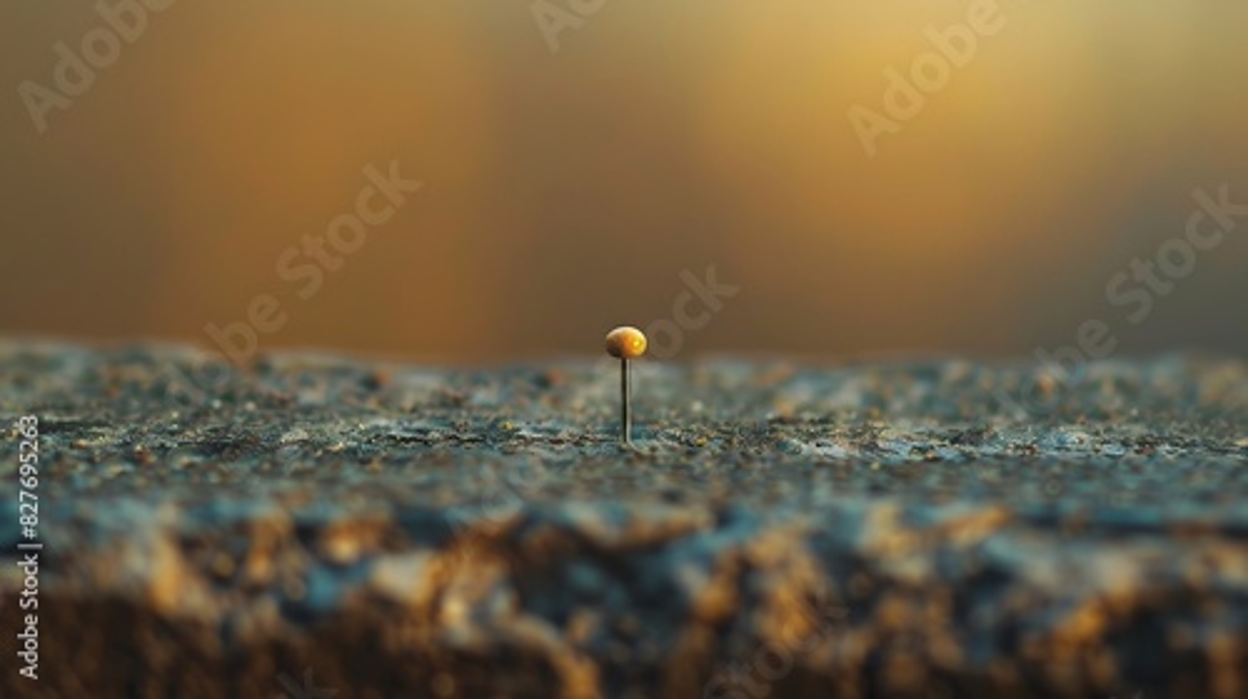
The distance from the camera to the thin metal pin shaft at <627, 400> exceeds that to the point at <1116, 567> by 8.0 centimeters.
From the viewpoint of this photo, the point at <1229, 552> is 27.0 centimeters away.
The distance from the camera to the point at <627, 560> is 27.5 centimeters.
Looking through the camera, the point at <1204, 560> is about 26.8 centimeters away.
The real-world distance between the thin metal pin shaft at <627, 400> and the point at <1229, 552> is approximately 11.1 centimeters.
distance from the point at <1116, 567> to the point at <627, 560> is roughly 6.4 centimeters
